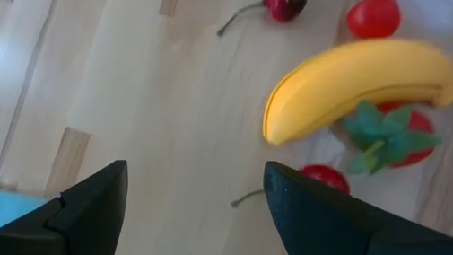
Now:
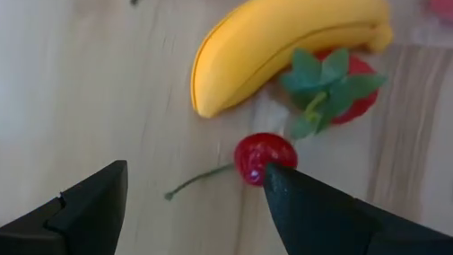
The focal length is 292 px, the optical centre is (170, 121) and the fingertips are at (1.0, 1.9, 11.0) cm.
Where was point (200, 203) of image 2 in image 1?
[258, 214]
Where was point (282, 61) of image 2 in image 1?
[348, 108]
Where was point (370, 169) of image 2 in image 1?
[417, 206]
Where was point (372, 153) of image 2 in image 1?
[420, 195]
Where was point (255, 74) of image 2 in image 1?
[323, 116]
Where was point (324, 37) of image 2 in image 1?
[390, 93]
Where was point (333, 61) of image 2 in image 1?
[395, 117]
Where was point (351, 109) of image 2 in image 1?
[406, 158]
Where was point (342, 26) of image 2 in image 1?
[409, 85]
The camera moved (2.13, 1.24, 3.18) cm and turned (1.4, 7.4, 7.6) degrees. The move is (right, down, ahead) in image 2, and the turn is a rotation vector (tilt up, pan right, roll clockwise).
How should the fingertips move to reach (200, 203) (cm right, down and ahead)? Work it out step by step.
Match in image 1: (258, 214)
Lens distortion: small
Without the rotation = (258, 214) rotated by (-1.4, -7.4, -7.6) degrees = (230, 209)
Parallax in x = 230 − 200 = 30 px
Pixels from centre = 230 − 170 = 60 px
Depth = (focal length × move right − pixels from centre × move ahead) ÷ parallax = (292 × 2.13 − 60 × 3.18) ÷ 30 = (621.96 − 190.8) ÷ 30 = 431.16 ÷ 30 = 14.4 cm
Right of the camera = (x − centre x) × depth ÷ focal length = (200 − 170) × 14.4 ÷ 292 = 1.5 cm
Down from the camera = (y − centre y) × depth ÷ focal length = (203 − 121) × 14.4 ÷ 292 = 4.0 cm
Offset = (right, down, depth) − fingertips = (1.5, 4.0, 14.4) − (1.0, 1.9, 11.0) = (0.5, 2.1, 3.4) cm
Would closing now pinch that exact spot? no
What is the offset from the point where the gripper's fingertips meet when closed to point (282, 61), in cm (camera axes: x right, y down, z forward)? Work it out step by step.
Match in image 1: (348, 108)
Lens distortion: small
Without the rotation = (348, 108) rotated by (-1.4, -7.4, -7.6) degrees = (297, 96)
Parallax in y = 96 − 61 = 35 px
Pixels from centre = 96 − 121 = -25 px
Depth = (focal length × move down − pixels from centre × move ahead) ÷ parallax = (292 × 1.24 − (-25) × 3.18) ÷ 35 = (362.08 − (-79.5)) ÷ 35 = 441.58 ÷ 35 = 12.6 cm
Right of the camera = (x − centre x) × depth ÷ focal length = (282 − 170) × 12.6 ÷ 292 = 4.8 cm
Down from the camera = (y − centre y) × depth ÷ focal length = (61 − 121) × 12.6 ÷ 292 = -2.6 cm
Offset = (right, down, depth) − fingertips = (4.8, -2.6, 12.6) − (1.0, 1.9, 11.0) = (3.8, -4.5, 1.6) cm
Would closing now pinch that exact spot? no
